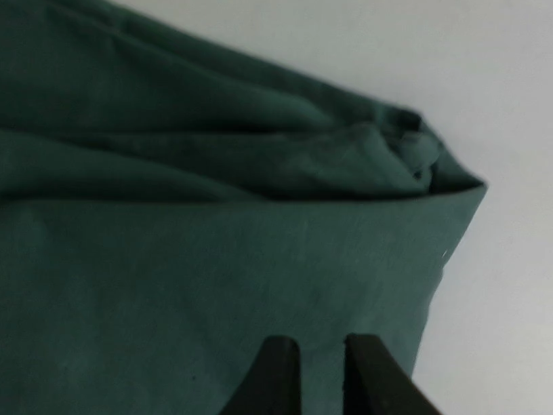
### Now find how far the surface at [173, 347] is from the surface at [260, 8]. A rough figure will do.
About 0.17 m

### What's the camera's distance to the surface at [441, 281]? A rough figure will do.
About 0.30 m

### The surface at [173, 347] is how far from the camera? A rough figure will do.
About 0.27 m

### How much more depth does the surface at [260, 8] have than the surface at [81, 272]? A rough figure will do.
About 0.04 m

